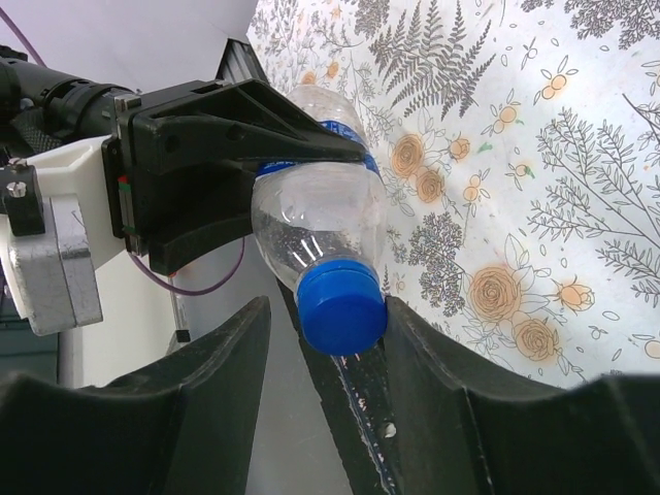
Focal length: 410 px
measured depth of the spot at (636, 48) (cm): 22.5
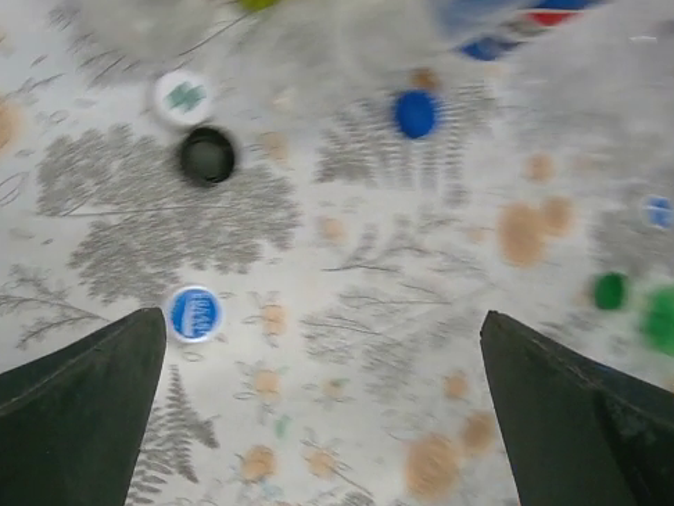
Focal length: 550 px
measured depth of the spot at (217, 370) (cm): 28.0
